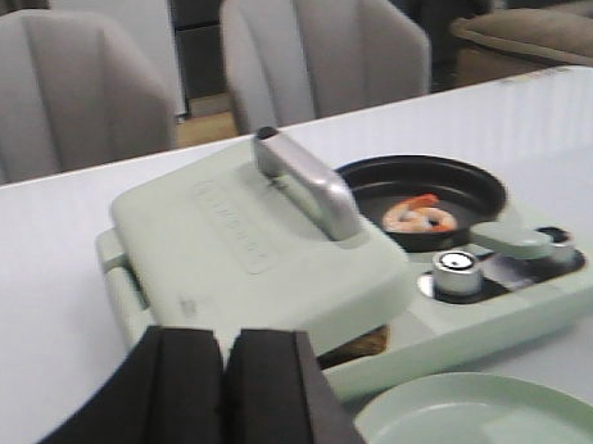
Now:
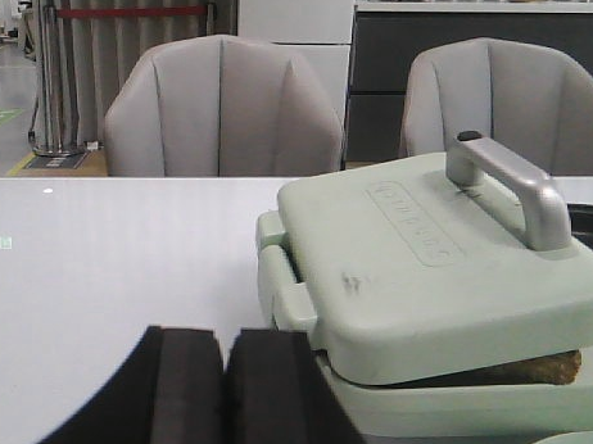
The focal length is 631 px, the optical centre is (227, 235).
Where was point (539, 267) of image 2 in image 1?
[340, 257]
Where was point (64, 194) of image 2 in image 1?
out of view
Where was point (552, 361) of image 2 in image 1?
[366, 338]
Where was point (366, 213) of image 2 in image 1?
[193, 223]
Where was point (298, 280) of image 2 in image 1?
[144, 305]
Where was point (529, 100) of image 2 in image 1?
[335, 28]
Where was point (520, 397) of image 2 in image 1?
[345, 370]
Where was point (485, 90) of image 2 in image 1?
[295, 24]
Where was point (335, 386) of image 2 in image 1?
hidden
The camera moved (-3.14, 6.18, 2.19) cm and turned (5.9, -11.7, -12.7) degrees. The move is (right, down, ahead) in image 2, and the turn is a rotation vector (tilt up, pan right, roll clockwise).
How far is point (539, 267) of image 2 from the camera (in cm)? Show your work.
Same point in image 1: (340, 257)
Lens distortion: small
Without the rotation = (340, 257) rotated by (-5.9, 11.7, 12.7) degrees = (465, 367)
Parallax in y = 367 − 267 = 100 px
Pixels from centre = 367 − 235 = 132 px
Depth = (focal length × move down − pixels from centre × move ahead) ÷ parallax = (631 × 6.18 − 132 × 2.19) ÷ 100 = (3899.58 − 289.08) ÷ 100 = 3610.5 ÷ 100 = 36.1 cm
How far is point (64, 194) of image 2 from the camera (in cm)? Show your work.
Same point in image 1: out of view, so can't triangulate
Estimated depth ≈ 83.4 cm
